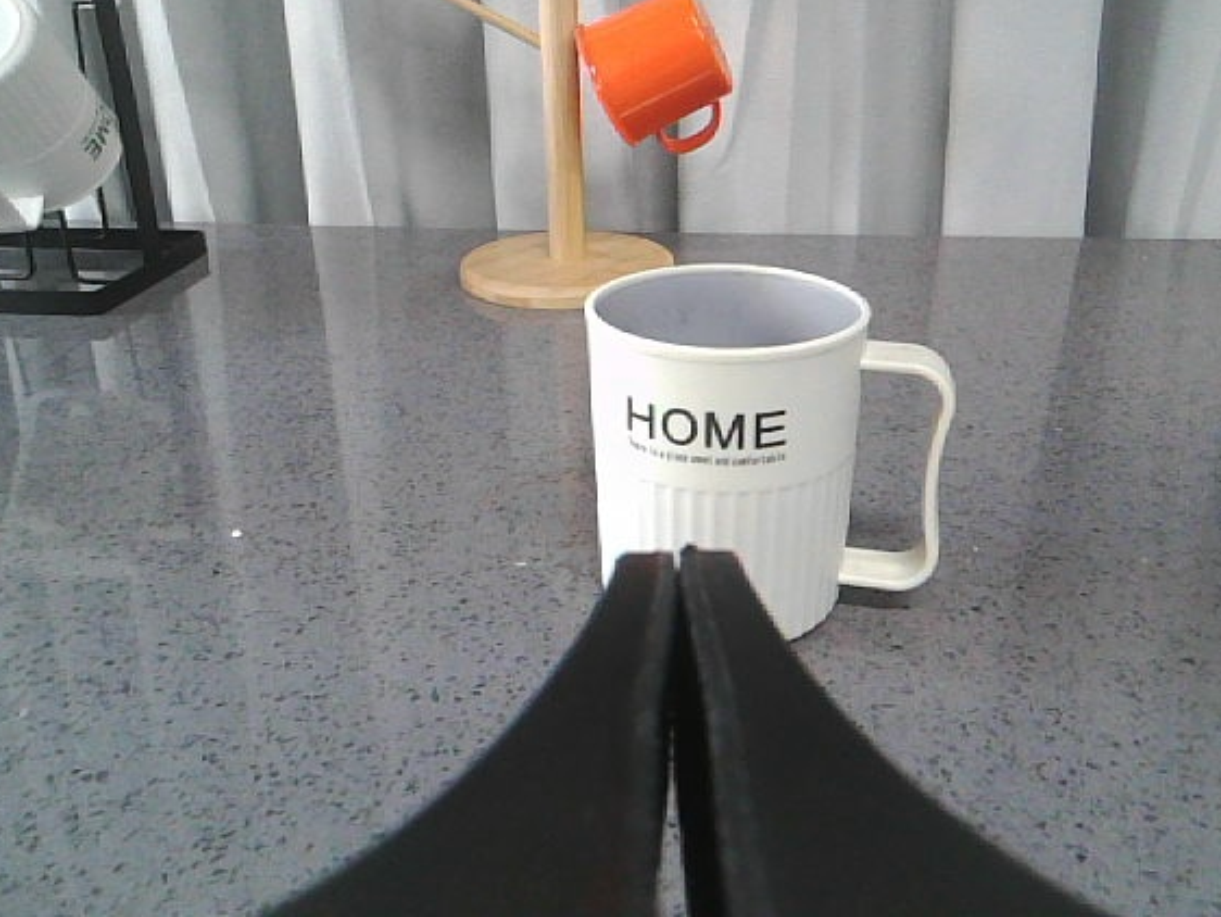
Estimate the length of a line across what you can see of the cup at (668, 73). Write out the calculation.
Physical span: about 7.4 cm
Edge pixels: (601, 104), (722, 50)
Apparent span = sqrt((722 - 601)^2 + (104 - 50)^2) = 133 px
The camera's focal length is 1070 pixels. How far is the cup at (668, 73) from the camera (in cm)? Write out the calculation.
Distance = focal length * physical span / apparent span = 1070 * 7.4 / 133 = 59.5 cm
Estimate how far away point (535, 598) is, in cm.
34.1
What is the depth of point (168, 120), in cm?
76.8
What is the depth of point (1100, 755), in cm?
27.8
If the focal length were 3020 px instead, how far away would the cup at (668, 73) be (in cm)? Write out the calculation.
Distance = focal length * physical span / apparent span = 3020 * 7.4 / 133 = 168.0 cm
